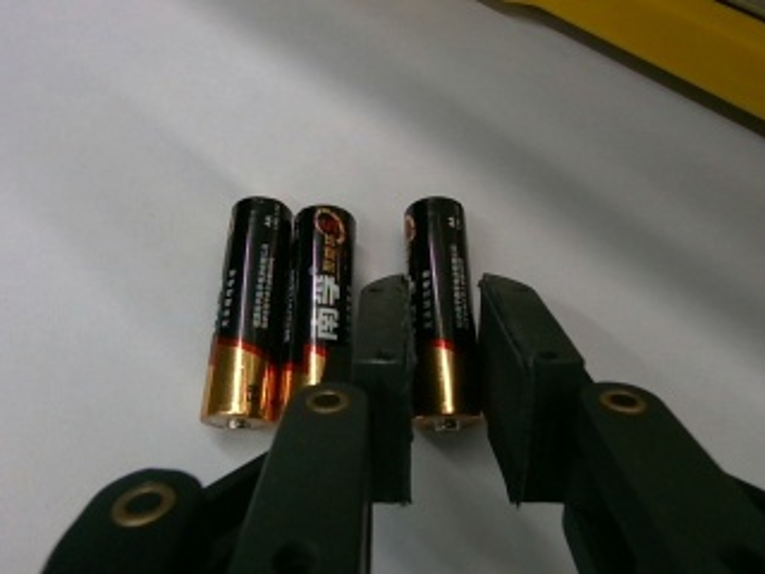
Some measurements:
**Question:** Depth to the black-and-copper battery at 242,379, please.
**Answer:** 98 mm

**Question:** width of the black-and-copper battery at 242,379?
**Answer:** 12 mm

